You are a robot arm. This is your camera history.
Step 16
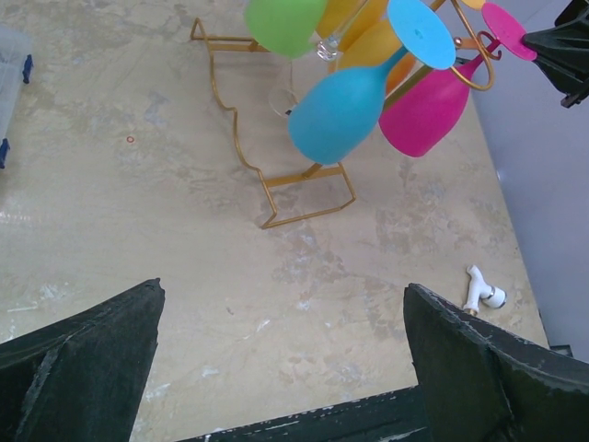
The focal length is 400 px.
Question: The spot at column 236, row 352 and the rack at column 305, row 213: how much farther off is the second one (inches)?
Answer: 4.7 inches

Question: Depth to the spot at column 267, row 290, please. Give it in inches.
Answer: 21.9 inches

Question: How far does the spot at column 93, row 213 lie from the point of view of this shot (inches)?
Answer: 19.2 inches

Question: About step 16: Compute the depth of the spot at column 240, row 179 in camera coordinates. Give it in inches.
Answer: 23.5 inches

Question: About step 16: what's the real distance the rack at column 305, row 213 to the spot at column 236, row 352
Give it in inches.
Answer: 9.3 inches

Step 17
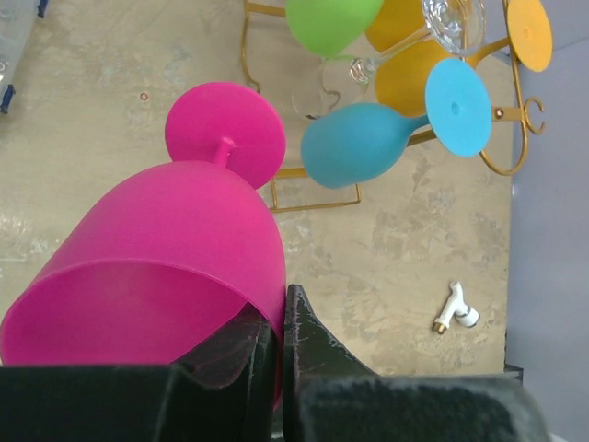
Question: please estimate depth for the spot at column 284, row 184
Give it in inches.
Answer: 23.8 inches

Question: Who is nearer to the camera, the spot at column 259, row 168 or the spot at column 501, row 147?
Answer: the spot at column 259, row 168

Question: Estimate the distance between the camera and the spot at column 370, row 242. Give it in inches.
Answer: 26.7 inches

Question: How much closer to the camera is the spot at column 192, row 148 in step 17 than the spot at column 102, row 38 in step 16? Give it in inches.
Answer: 13.0 inches

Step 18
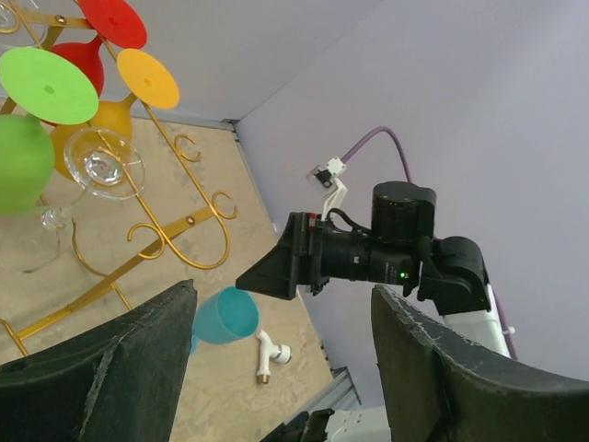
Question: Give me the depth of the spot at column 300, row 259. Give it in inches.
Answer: 18.3 inches

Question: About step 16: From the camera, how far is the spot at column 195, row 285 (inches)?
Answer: 20.3 inches

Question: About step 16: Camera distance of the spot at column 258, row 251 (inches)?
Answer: 22.5 inches

